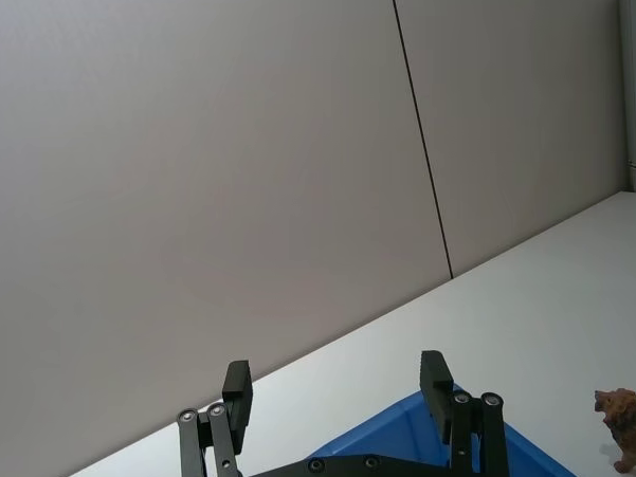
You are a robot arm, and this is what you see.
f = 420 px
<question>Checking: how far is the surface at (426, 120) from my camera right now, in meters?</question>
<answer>0.62 meters</answer>
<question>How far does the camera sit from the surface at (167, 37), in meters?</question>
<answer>0.46 meters</answer>
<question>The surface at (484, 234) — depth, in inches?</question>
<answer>28 inches</answer>
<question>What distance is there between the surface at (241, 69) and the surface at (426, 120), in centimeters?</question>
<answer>28 centimeters</answer>
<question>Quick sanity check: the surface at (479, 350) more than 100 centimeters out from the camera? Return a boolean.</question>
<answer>False</answer>
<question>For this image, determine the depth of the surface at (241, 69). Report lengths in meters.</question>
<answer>0.50 meters</answer>
